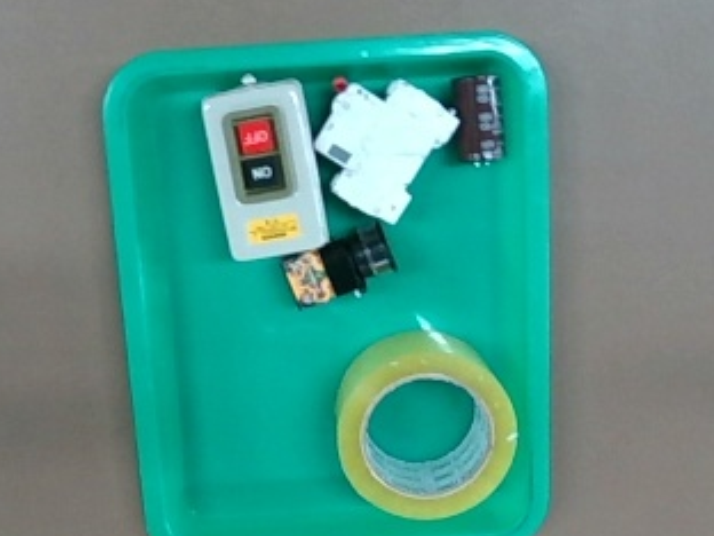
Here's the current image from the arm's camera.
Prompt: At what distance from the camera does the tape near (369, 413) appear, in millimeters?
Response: roughly 545 millimeters

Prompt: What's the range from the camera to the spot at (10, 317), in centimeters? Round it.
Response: roughly 56 centimeters

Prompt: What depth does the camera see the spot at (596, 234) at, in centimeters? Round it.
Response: roughly 58 centimeters

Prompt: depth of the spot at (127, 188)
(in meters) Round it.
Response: roughly 0.52 meters

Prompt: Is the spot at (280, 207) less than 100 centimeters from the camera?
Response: yes

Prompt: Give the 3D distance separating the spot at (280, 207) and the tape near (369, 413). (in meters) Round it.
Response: roughly 0.14 meters

